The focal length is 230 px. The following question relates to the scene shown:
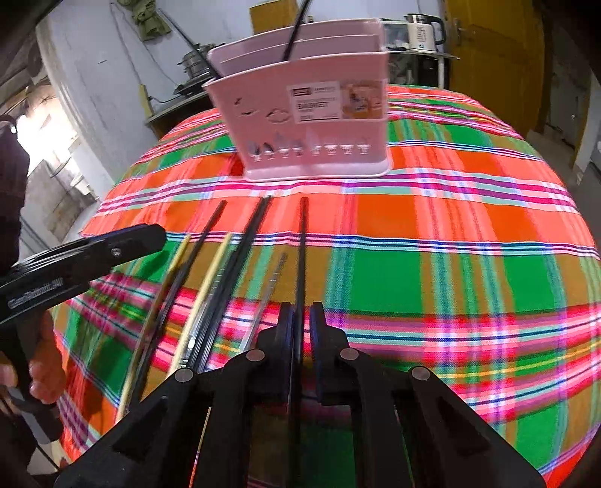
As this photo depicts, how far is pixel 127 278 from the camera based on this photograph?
0.184 meters

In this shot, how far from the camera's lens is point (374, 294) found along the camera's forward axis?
12.6 cm

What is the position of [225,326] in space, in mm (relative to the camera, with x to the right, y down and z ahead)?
(-46, 47, 135)

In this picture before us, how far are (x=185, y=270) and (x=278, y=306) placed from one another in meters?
0.088

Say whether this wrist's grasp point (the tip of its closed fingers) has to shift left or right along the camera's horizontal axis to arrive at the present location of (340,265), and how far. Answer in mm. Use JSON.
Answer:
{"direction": "right", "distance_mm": 25}

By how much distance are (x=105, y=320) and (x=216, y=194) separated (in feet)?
0.568

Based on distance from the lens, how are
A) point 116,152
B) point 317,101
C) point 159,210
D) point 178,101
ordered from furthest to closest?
point 178,101 > point 116,152 > point 159,210 > point 317,101

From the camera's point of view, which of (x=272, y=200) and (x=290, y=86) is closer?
(x=290, y=86)

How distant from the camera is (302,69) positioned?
0.400 feet

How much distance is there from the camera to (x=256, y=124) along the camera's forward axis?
0.560 ft

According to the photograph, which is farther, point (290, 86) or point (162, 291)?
point (162, 291)

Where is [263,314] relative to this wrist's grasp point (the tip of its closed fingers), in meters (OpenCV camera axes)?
(-0.022, 0.001, 0.006)

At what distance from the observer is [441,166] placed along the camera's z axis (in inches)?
6.90

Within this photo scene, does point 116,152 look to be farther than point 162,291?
Yes

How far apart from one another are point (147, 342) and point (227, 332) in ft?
0.242

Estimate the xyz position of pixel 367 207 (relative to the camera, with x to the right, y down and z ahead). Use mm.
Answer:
(51, -33, 165)

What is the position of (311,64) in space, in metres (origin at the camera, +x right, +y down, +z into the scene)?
(0.008, -0.127, 0.118)

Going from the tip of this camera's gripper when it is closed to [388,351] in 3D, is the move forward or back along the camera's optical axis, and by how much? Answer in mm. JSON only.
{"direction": "back", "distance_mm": 24}

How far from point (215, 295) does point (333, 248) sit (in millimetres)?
86

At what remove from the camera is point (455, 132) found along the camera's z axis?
0.647 feet

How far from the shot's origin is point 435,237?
0.448 ft

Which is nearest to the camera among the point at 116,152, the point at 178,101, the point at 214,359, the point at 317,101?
the point at 214,359

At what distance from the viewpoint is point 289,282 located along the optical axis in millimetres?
144

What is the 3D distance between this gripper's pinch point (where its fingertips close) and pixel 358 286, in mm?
38

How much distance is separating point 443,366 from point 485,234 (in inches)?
3.89

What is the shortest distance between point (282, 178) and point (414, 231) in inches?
5.08

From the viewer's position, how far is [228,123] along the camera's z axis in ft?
0.567
